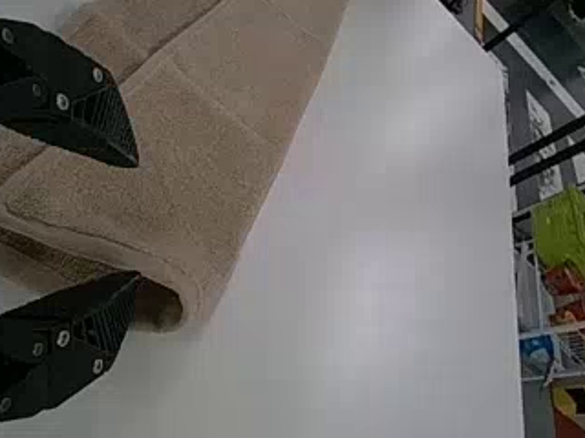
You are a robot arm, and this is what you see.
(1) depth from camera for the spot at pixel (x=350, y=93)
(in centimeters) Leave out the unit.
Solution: 49.4
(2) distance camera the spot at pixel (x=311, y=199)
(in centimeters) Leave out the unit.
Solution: 37.5
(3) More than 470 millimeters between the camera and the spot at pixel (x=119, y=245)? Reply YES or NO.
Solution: NO.
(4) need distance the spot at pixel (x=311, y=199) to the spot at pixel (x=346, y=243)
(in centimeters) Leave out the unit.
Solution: 5.3
